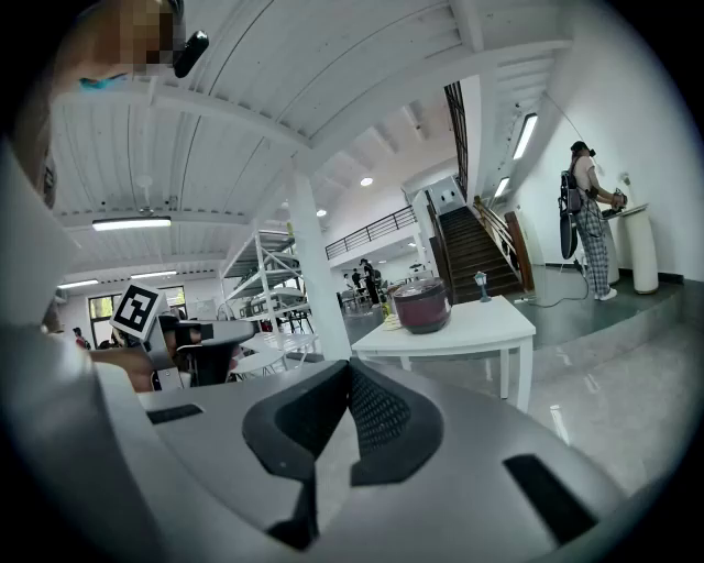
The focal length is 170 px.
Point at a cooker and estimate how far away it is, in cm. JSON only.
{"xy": [424, 306], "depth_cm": 68.9}
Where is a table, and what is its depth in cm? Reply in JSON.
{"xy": [484, 324], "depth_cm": 59.8}
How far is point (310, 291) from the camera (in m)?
1.823
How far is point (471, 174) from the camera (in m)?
3.087
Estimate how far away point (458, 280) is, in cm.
307.2
